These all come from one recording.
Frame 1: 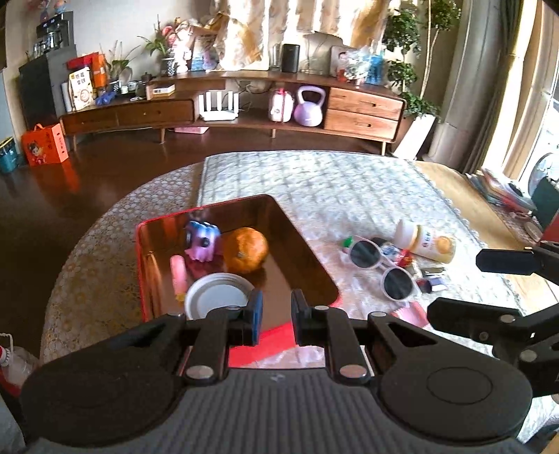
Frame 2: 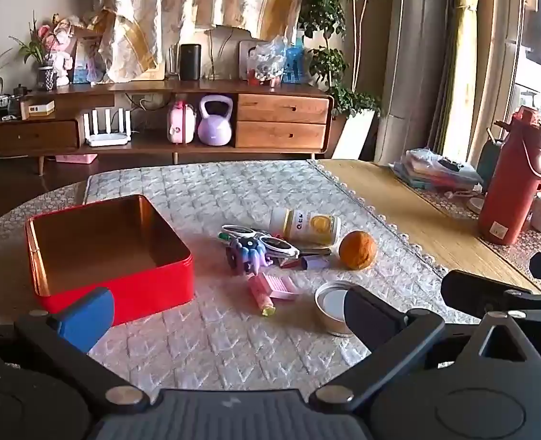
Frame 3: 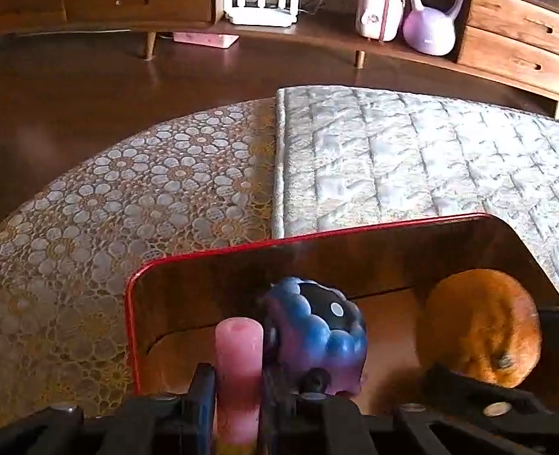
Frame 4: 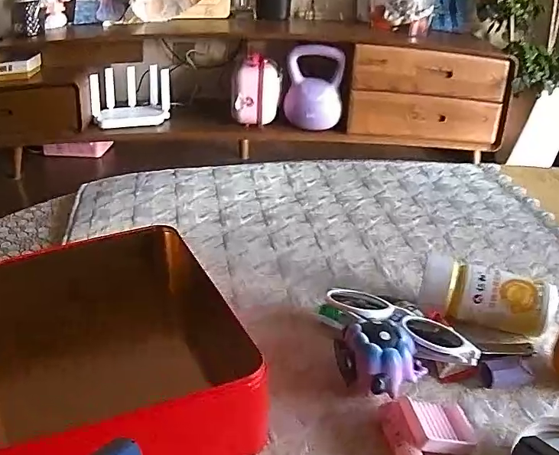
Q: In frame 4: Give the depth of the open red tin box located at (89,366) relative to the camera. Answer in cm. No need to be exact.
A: 38 centimetres or so.
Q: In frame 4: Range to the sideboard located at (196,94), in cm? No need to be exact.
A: Estimated at 203 centimetres.
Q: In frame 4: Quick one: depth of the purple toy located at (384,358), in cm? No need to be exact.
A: It's about 34 centimetres away.
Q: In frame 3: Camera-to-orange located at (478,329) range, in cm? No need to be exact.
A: About 15 centimetres from the camera.
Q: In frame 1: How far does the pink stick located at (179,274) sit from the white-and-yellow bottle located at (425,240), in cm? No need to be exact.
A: Straight line: 34 centimetres.
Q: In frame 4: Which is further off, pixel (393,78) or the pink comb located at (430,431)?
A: Pixel (393,78) is deeper.
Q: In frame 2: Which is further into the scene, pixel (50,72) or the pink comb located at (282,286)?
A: It's pixel (50,72).
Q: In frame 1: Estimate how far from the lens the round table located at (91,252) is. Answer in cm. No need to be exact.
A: Somewhere near 33 centimetres.
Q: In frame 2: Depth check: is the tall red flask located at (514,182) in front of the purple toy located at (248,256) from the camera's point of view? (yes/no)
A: no
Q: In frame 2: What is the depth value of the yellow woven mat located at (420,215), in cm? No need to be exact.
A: The camera is 69 centimetres from the yellow woven mat located at (420,215).
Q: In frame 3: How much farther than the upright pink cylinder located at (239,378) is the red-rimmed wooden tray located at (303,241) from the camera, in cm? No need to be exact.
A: 6 centimetres, approximately.
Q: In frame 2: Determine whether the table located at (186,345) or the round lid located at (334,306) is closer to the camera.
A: The nearer one is the table.
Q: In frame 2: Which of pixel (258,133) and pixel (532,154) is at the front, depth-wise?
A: Pixel (532,154) is closer.
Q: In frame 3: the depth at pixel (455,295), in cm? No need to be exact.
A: That's 17 centimetres.
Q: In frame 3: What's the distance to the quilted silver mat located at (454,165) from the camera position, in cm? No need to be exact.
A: 35 centimetres.
